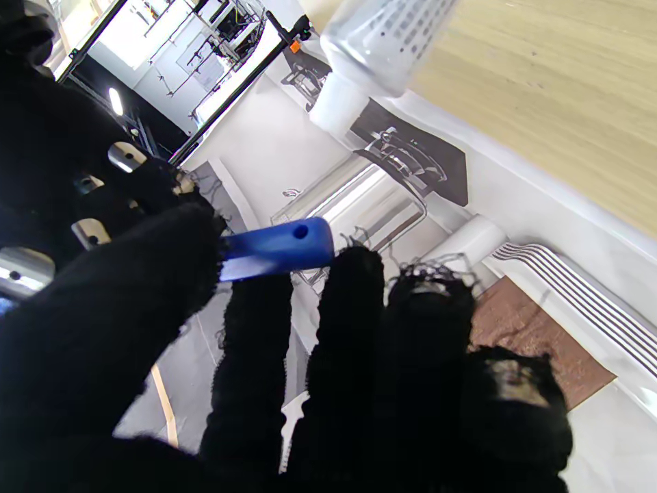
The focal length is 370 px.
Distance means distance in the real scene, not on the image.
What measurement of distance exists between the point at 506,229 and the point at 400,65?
484 mm

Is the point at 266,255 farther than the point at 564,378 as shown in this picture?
No

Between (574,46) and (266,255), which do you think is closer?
(266,255)

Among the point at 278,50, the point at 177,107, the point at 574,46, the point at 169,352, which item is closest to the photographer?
the point at 574,46

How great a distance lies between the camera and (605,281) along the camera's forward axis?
454 millimetres

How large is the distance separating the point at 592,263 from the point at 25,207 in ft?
1.82

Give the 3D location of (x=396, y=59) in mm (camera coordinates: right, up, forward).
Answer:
(21, 58, 119)

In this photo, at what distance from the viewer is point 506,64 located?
16.25 inches

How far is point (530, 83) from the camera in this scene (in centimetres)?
40.5

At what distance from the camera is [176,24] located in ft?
14.31

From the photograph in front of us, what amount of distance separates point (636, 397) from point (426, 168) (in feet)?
1.41

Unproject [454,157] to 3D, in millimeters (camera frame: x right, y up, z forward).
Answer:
(212, 148, 640)

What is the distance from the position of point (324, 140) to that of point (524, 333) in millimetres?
578

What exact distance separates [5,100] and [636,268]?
57.9cm

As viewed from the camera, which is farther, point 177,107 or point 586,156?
point 177,107

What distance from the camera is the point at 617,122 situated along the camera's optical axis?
337mm

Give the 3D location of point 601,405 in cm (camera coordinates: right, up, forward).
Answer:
(30.7, -17.8, 41.5)

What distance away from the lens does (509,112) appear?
0.48 meters

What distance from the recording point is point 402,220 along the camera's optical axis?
0.64 metres

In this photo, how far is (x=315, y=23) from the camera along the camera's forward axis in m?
0.90

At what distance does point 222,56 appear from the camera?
4636mm

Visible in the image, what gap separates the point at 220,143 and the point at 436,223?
2.422 ft

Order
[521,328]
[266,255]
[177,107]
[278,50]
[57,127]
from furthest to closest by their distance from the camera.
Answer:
[177,107] → [278,50] → [521,328] → [57,127] → [266,255]
